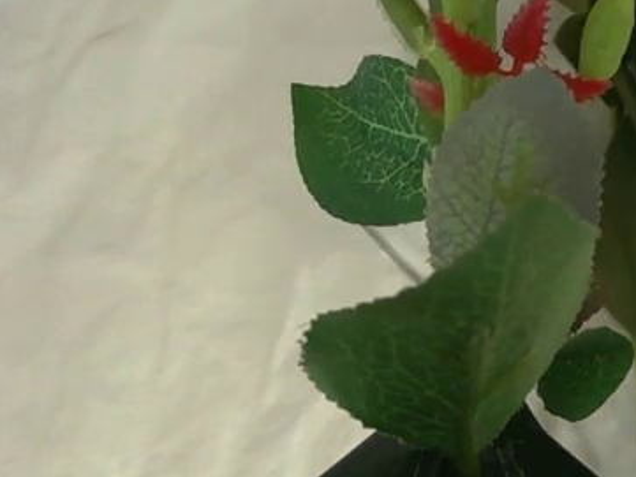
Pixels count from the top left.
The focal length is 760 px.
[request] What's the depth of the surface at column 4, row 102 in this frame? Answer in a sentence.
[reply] In camera coordinates, the surface at column 4, row 102 has a depth of 30.0 centimetres.
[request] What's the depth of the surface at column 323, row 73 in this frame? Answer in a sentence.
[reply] In camera coordinates, the surface at column 323, row 73 has a depth of 21.2 centimetres.
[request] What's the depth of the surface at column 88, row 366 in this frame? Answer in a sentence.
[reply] In camera coordinates, the surface at column 88, row 366 has a depth of 29.1 centimetres.
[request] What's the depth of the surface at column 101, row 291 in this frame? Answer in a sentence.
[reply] In camera coordinates, the surface at column 101, row 291 has a depth of 28.1 centimetres.
